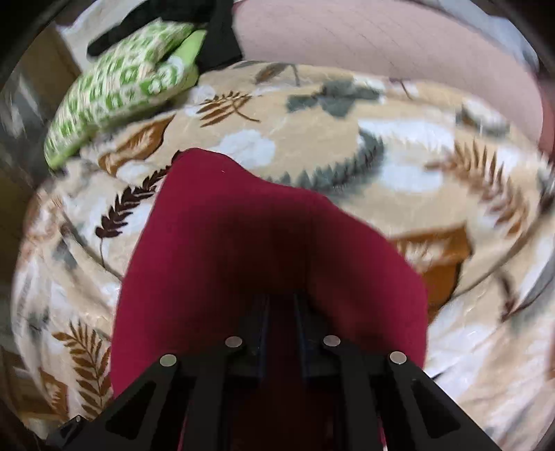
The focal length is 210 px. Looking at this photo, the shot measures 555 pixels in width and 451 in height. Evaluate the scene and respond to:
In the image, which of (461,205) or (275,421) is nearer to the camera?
(275,421)

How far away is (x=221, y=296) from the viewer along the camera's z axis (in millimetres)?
114

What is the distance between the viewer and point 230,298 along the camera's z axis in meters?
0.12

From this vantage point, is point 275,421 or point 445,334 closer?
point 275,421

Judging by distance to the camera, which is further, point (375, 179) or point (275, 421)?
point (375, 179)

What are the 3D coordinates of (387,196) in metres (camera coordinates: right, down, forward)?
(0.095, -0.044, 0.168)

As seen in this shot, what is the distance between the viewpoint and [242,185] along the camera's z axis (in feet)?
0.45

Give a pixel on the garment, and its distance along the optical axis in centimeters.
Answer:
[242,243], 12.4 centimeters

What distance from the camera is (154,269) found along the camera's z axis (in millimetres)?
123

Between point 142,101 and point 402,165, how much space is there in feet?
1.28

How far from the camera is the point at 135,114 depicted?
0.27 meters

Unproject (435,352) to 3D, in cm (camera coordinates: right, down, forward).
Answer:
(11.2, 7.6, 10.8)

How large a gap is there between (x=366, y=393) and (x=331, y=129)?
9.27 inches

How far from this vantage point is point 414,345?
0.275ft

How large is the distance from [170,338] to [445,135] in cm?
33.2

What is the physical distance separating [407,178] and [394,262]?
0.386ft

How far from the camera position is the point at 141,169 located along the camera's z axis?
8.87 inches

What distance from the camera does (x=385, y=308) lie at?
94 millimetres
